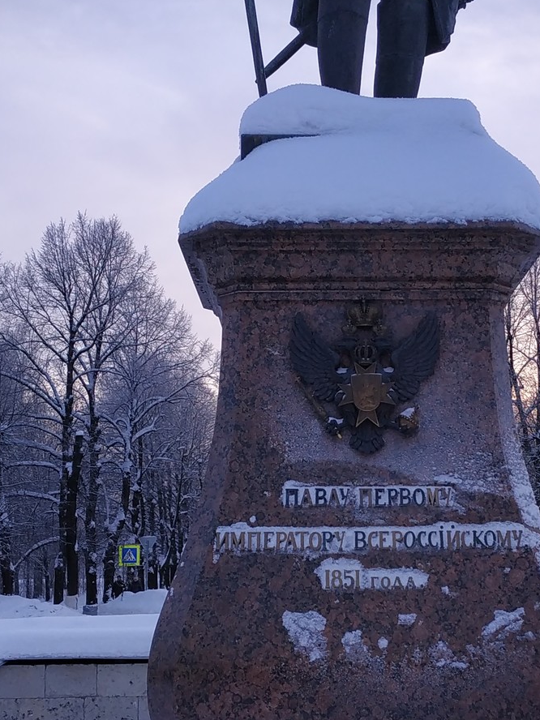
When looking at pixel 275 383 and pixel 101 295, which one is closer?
pixel 275 383

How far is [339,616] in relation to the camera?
283 centimetres

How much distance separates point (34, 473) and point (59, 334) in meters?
13.8

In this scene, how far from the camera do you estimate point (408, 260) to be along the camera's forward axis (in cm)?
314

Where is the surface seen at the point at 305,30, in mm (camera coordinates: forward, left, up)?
(4332, -135, 1200)

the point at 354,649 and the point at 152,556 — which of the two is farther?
the point at 152,556

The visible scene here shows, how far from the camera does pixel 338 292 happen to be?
10.4ft

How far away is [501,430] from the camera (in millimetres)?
3068

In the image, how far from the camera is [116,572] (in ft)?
138

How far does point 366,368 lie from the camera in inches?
120

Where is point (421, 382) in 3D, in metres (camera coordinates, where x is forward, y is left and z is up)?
(3.07, -0.41, -0.06)

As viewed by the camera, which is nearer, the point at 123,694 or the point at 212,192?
the point at 212,192

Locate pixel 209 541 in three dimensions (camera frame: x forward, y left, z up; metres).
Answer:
(2.97, 0.15, -0.47)

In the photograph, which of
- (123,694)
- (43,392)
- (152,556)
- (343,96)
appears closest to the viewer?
(343,96)

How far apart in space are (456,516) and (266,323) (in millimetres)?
736

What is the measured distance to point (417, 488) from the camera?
9.76ft

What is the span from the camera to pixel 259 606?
2.84m

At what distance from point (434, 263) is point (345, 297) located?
0.26 m

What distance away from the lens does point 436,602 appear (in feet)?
9.31

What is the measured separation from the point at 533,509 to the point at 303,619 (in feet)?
2.32

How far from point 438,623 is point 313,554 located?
0.36 meters

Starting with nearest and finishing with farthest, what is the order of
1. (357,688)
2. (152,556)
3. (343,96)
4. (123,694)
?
(357,688)
(343,96)
(123,694)
(152,556)

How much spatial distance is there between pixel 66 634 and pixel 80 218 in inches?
1151
